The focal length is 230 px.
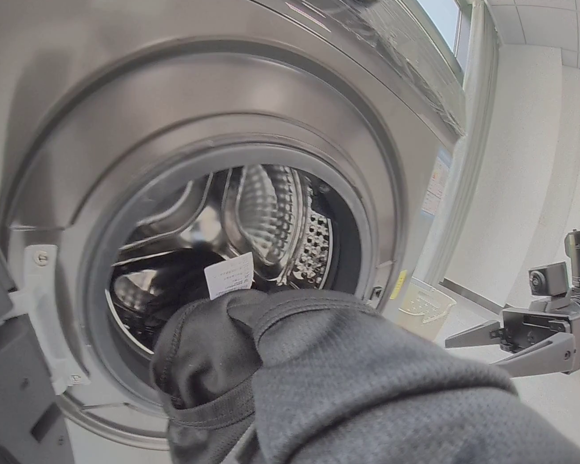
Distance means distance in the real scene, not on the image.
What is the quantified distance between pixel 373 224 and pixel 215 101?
21.4 centimetres

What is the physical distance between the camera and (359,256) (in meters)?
0.28

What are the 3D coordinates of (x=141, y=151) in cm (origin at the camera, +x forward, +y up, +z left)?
(13.2, 5.3, 9.5)

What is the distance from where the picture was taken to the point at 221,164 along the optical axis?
158 millimetres

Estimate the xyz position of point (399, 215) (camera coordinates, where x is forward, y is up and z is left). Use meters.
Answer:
(0.292, 0.025, -0.147)

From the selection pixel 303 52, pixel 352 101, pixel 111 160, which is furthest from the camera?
pixel 352 101

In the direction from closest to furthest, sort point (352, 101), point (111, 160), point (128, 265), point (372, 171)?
point (111, 160) < point (352, 101) < point (372, 171) < point (128, 265)

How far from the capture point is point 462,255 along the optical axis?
197.3 centimetres

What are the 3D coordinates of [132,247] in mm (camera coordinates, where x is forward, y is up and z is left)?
(386, -20, 294)

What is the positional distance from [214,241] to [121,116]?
0.37 metres

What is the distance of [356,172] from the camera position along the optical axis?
234mm

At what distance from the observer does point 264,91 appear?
0.16 meters

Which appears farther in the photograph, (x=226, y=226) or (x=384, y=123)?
(x=226, y=226)

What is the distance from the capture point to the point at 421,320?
0.57m

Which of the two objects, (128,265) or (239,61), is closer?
(239,61)

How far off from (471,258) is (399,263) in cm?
228.4

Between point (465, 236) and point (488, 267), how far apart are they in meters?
0.39

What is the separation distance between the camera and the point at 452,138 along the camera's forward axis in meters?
0.30

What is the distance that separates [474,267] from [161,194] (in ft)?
8.57

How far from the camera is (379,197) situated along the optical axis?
26.3 centimetres

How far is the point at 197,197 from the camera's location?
418 mm

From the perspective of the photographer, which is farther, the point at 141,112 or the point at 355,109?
the point at 355,109

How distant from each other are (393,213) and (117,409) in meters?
0.39
